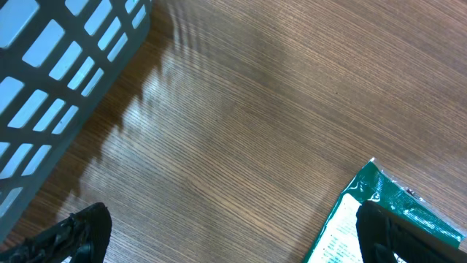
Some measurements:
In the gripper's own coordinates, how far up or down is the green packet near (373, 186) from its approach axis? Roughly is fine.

It's 9 cm down.

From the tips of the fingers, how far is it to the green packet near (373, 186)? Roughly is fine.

Something like 21 cm.

